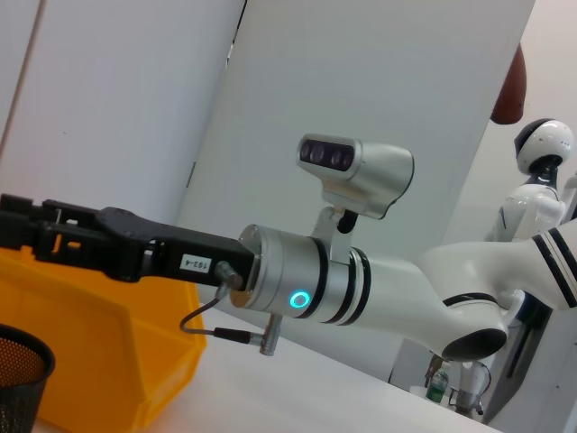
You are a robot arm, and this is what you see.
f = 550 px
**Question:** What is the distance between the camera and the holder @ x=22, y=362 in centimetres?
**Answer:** 34.6 cm

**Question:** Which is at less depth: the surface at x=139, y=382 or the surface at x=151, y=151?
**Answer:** the surface at x=139, y=382

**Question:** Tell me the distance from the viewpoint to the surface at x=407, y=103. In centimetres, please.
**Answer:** 80.8 cm

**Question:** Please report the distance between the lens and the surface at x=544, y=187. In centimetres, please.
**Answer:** 186.2 cm

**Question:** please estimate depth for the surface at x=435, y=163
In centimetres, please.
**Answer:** 79.5 cm

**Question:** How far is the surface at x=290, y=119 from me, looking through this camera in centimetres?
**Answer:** 85.7 cm

